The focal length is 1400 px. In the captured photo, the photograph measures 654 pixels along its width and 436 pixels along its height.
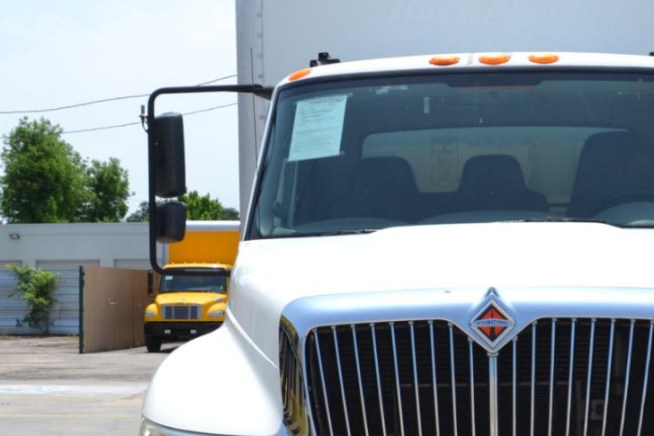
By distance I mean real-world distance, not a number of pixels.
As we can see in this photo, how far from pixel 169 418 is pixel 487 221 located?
1.37 meters

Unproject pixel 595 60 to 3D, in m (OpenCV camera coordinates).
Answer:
(1.02, -0.60, 5.27)

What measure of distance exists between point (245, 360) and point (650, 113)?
1.87 m

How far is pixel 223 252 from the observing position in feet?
110

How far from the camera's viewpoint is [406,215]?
4.87m

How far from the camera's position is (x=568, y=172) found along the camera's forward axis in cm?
493

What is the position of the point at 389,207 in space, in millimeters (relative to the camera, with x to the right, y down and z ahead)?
(219, -38, 4924)

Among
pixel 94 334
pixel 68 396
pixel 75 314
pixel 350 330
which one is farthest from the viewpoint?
pixel 75 314

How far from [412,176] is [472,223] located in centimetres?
37

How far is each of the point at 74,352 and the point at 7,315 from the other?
17.7 m

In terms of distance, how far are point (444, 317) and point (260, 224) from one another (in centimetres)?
154

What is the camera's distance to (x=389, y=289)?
387 cm

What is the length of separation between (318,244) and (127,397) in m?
13.8

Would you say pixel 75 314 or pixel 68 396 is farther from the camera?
pixel 75 314

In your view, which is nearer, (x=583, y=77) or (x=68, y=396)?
(x=583, y=77)

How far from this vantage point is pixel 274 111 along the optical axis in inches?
214

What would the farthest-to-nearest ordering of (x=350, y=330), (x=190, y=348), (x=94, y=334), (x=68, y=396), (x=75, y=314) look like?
1. (x=75, y=314)
2. (x=94, y=334)
3. (x=68, y=396)
4. (x=190, y=348)
5. (x=350, y=330)

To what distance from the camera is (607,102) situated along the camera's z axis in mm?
5112

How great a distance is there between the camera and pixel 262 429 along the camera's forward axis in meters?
3.82

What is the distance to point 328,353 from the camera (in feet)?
12.4

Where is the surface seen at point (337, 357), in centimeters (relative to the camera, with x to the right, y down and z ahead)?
(3, 38, 377)

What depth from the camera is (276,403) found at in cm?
391
